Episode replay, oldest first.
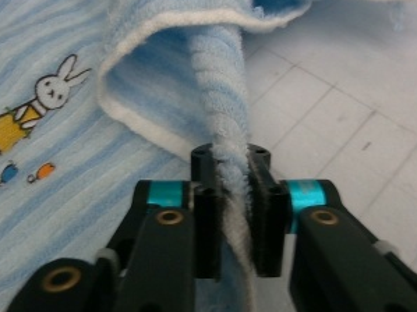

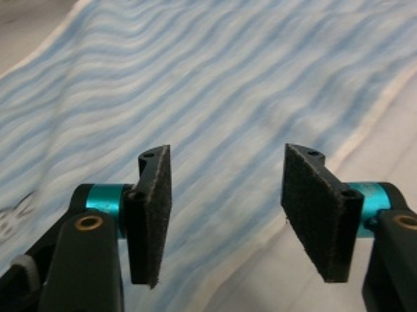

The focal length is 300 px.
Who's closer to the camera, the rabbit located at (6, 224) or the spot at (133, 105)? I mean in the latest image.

The rabbit located at (6, 224)

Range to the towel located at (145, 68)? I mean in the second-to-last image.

14 centimetres

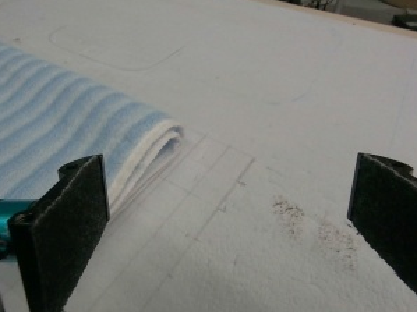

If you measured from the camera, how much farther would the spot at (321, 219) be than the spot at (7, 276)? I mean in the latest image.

4 centimetres

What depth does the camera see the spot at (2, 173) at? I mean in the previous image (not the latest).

17 centimetres

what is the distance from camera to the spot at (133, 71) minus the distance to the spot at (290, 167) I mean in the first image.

3 centimetres

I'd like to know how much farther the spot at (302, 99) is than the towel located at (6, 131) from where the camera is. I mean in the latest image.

4 centimetres

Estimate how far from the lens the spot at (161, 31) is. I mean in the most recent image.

34 centimetres

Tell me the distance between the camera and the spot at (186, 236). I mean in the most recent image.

16 centimetres

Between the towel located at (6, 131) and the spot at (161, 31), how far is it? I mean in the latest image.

20 centimetres

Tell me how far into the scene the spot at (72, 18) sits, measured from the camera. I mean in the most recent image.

36 centimetres

